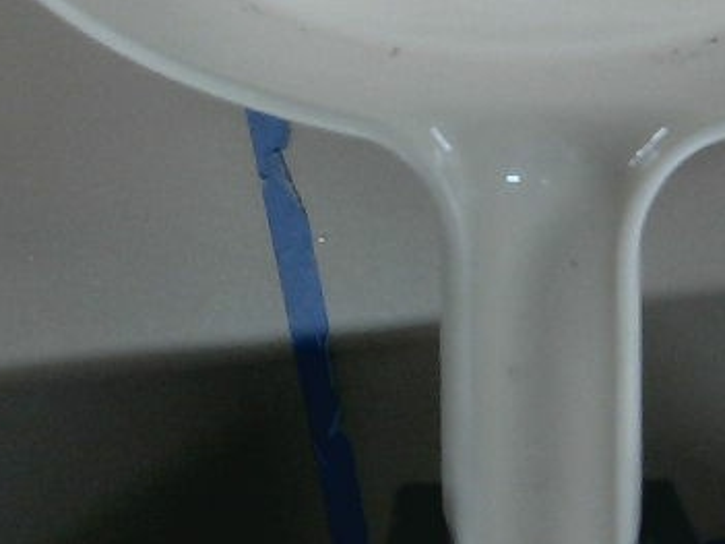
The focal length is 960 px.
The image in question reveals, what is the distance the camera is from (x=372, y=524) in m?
0.263

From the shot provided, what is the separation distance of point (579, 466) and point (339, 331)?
115 mm

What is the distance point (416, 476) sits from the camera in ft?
0.843

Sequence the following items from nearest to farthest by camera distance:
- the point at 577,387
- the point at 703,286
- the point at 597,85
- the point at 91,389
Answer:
the point at 577,387, the point at 597,85, the point at 703,286, the point at 91,389

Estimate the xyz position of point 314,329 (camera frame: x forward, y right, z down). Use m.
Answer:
(0.246, -0.012, 0.014)

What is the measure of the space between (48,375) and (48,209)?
0.044m

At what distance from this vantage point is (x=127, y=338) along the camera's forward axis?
25.2 centimetres

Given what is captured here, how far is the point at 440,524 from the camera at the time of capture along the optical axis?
0.146 m

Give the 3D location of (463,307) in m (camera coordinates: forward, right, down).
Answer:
(0.141, 0.015, 0.005)

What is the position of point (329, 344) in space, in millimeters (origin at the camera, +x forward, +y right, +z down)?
(247, -8, 18)

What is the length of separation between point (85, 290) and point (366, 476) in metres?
0.086

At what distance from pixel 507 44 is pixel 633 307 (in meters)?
0.078

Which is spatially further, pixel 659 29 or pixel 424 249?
pixel 424 249

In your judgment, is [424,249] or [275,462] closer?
[424,249]

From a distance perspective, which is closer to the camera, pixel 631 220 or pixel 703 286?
pixel 631 220

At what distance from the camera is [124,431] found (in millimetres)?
262

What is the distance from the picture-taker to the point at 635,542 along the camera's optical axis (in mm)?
139

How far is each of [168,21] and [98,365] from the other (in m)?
0.107

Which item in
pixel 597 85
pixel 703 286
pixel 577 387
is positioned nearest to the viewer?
pixel 577 387

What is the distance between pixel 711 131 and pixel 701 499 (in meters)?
0.133

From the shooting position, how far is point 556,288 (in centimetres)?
13.9

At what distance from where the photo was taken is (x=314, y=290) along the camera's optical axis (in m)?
0.243

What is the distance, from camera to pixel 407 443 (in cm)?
25.4
